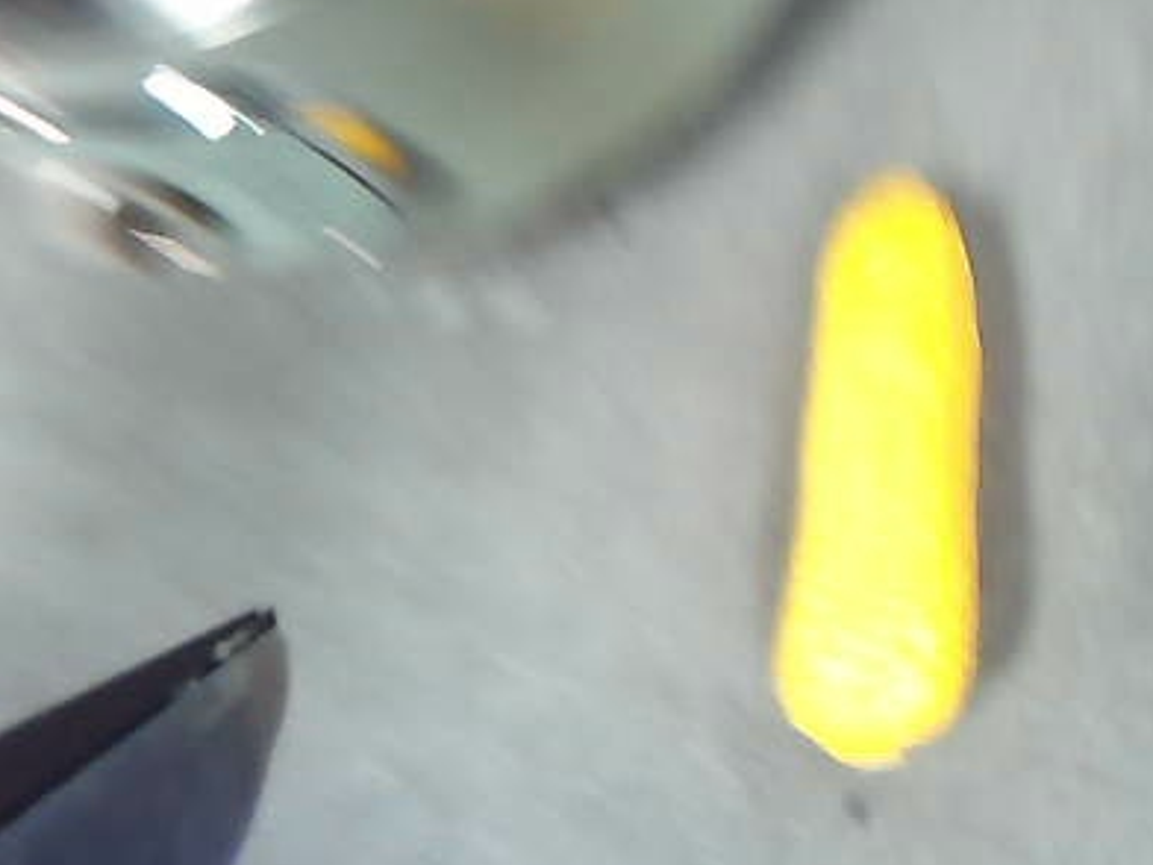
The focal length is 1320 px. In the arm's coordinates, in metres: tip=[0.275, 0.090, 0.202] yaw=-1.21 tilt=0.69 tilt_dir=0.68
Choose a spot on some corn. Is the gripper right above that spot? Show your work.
Corn: at (886, 407)
Where the gripper would land: (976, 749)
Offset right in the picture: about -0.015 m
Offset up in the picture: about 0.074 m
Picture right, in the arm's axes = (cos(yaw), sin(yaw)) = (cos(-1.21), sin(-1.21)) = (0.353, -0.936)
Picture up, in the arm's axes = (-sin(yaw), cos(yaw)) = (0.936, 0.353)
Move = offset right * picture right + offset up * picture up = -0.015 * (0.353, -0.936) + 0.074 * (0.936, 0.353) = (0.064, 0.040) m
New position = tip + move = (0.275, 0.090) + (0.064, 0.040) = (0.339, 0.130) m
Length of the move = sqrt(0.064^2 + 0.040^2) = 0.075 m
Lined up (within 0.02 m)? 0.075 >= 0.02, so no
